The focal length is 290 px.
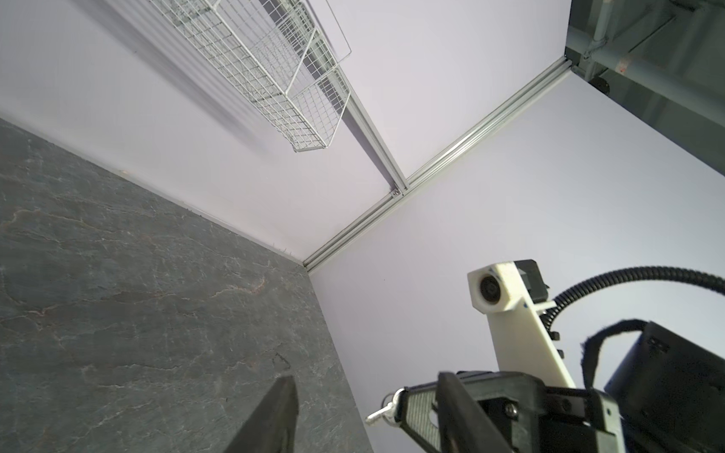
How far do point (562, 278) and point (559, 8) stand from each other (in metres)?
0.598

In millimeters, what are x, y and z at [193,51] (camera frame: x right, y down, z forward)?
(-263, -254, 445)

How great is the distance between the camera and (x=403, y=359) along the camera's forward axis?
72.1 centimetres

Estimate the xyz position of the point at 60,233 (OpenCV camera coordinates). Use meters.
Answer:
(-0.362, 0.008, 0.342)

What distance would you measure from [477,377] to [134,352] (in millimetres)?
378

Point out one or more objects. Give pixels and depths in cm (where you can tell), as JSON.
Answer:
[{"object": "black ribbed cable", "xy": [655, 273]}, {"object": "lilac wall", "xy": [522, 154], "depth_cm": 79.2}]

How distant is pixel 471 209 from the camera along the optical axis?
0.799 m

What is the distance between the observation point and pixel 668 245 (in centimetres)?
59.9

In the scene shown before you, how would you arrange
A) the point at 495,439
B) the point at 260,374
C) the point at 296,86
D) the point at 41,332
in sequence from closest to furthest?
the point at 495,439
the point at 41,332
the point at 260,374
the point at 296,86

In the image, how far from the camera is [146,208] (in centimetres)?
47.9

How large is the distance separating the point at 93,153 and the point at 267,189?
306 mm

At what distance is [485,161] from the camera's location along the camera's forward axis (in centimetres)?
82.8

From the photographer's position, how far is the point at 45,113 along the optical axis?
40.4cm

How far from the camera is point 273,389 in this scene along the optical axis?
0.083 metres

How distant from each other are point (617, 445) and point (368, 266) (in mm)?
729

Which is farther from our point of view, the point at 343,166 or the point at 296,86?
the point at 343,166

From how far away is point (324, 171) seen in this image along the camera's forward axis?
72.5 centimetres

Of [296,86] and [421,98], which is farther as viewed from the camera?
[421,98]
